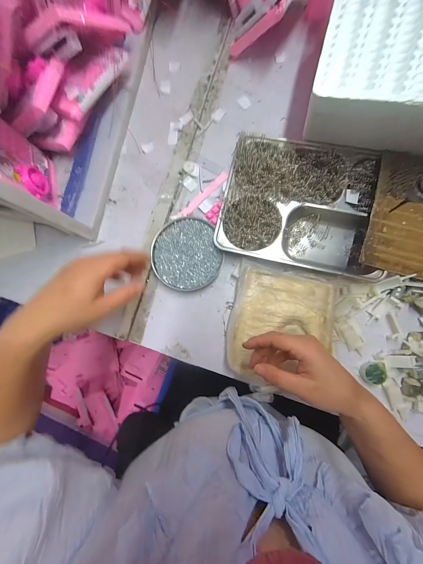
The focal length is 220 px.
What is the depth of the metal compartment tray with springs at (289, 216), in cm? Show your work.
Edges: (215, 244), (384, 271)
Physical span: about 29.6 cm
Span in the image = sqrt((384 - 215)^2 + (271 - 244)^2) = 171 px
Distance = focal length * physical span / span in the image = 220 * 29.6 / 171 = 38.1 cm
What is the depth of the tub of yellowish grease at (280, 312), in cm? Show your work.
Edges: (260, 266), (260, 387)
Physical span: about 20.3 cm
Span in the image = 387 - 266 = 121 px
Distance = focal length * physical span / span in the image = 220 * 20.3 / 121 = 36.9 cm
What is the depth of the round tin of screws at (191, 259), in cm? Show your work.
Edges: (186, 217), (186, 292)
Physical span: about 14.3 cm
Span in the image = 292 - 217 = 75 px
Distance = focal length * physical span / span in the image = 220 * 14.3 / 75 = 41.9 cm
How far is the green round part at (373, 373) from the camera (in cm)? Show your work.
Edges: (359, 373), (387, 373)
Physical span: about 4.6 cm
Span in the image = 387 - 359 = 28 px
Distance = focal length * physical span / span in the image = 220 * 4.6 / 28 = 36.1 cm
